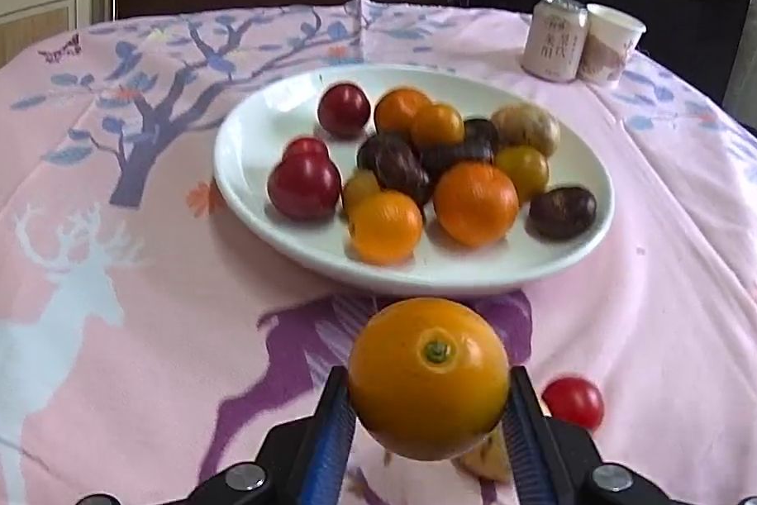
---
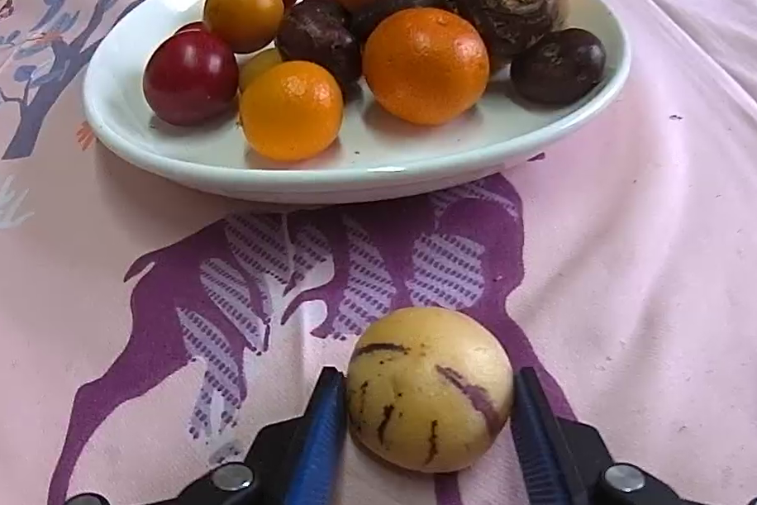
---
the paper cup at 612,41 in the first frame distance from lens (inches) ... 20
